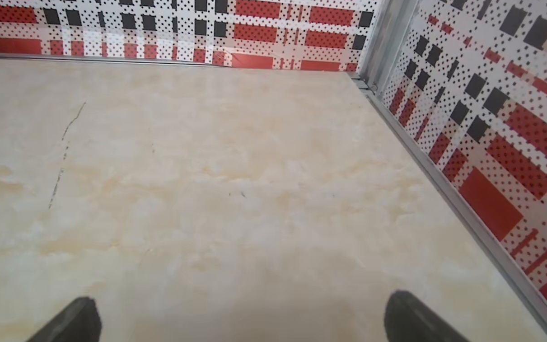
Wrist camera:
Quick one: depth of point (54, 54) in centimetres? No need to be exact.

43 centimeters from the camera.

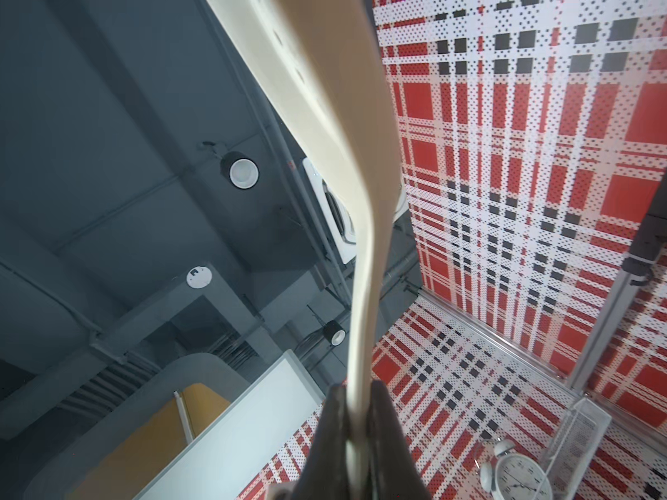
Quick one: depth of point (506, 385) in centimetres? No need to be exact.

74 centimeters from the camera.

